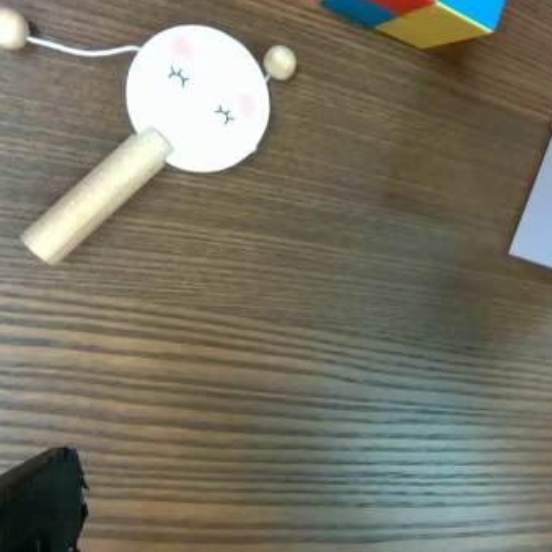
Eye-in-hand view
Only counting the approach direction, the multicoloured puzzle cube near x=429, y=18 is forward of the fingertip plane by 13.7 cm.
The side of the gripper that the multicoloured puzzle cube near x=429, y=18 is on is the right.
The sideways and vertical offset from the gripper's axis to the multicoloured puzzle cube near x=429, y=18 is 3.2 cm to the right and 7.6 cm up.
